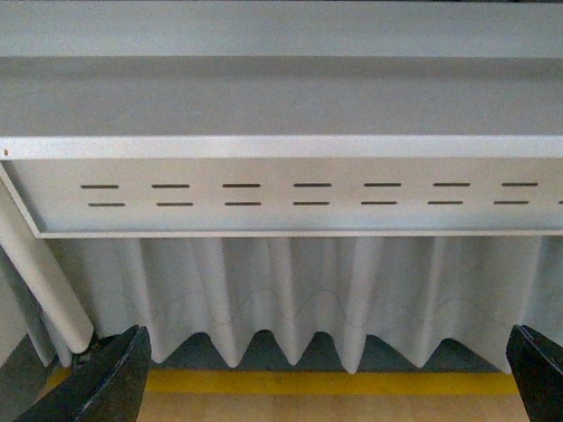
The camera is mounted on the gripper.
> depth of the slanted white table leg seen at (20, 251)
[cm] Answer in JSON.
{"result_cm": 54.3}
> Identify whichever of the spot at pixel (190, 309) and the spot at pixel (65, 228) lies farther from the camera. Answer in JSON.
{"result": "spot at pixel (190, 309)"}
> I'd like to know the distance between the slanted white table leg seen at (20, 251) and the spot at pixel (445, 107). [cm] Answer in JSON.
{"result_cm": 51.0}
